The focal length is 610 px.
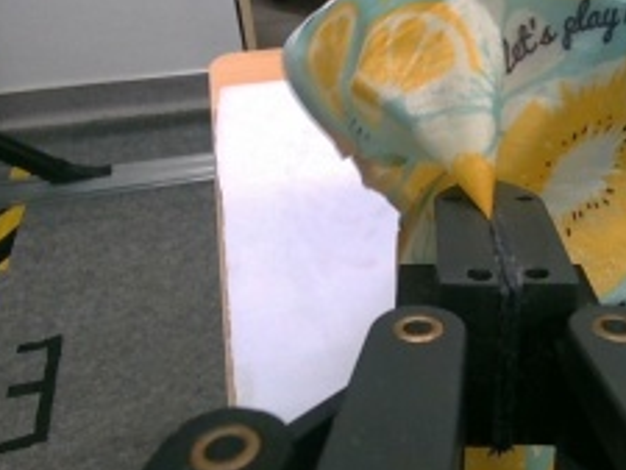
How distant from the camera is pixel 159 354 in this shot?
1084 millimetres

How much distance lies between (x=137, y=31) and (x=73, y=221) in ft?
1.587

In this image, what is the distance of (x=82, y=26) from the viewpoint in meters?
1.471

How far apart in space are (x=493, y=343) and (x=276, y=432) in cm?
3.2

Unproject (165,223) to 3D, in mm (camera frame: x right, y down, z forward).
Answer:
(-294, -25, 1316)

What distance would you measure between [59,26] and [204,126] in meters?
0.380

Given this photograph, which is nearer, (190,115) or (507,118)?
(507,118)

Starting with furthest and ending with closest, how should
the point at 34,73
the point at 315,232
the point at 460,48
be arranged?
1. the point at 34,73
2. the point at 315,232
3. the point at 460,48

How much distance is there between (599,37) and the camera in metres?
0.104

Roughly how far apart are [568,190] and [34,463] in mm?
1016

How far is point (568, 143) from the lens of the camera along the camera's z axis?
11.8 cm

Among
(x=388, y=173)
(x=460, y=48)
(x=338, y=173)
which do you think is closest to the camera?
(x=460, y=48)

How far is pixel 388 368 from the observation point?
0.211 feet

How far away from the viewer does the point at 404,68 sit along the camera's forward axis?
100 millimetres

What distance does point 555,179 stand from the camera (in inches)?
4.82

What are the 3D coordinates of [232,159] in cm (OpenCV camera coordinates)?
(-5.4, -5.3, 43.6)

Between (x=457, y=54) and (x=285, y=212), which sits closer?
(x=457, y=54)

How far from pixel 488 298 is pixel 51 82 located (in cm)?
165.9

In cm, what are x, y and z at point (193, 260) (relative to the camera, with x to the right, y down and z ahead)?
(-22.4, 4.7, 123.6)

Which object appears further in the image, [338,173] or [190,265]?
[190,265]

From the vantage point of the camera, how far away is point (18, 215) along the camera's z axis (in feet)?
4.501

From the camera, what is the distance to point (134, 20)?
1476mm

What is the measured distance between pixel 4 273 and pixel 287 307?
1.070 metres
